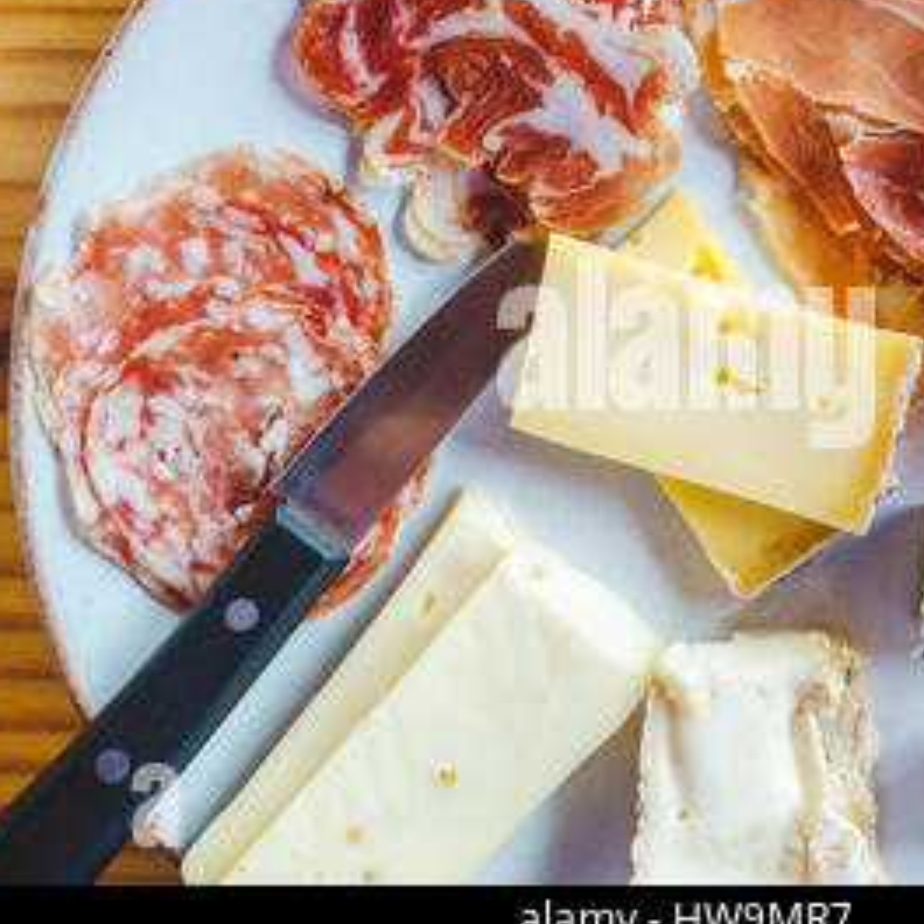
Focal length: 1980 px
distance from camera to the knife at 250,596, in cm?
Approximately 36.9 cm.
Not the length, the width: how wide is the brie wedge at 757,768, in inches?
Approximately 1.7 in.
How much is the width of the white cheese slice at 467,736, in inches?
The white cheese slice at 467,736: about 1.4 in.
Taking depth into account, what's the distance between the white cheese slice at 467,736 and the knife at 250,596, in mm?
Approximately 51 mm.
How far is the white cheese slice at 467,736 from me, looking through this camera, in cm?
Around 38.5 cm.
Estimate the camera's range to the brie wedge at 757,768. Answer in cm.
Roughly 37.8 cm.
